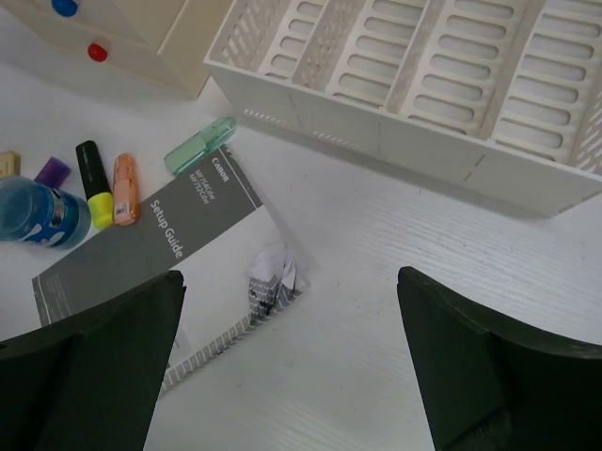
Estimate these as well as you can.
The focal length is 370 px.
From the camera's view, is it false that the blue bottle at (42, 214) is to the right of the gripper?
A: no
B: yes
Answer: B
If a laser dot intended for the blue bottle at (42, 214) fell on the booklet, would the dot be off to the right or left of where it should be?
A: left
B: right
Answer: B
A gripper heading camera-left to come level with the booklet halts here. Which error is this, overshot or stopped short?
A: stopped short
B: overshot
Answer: A
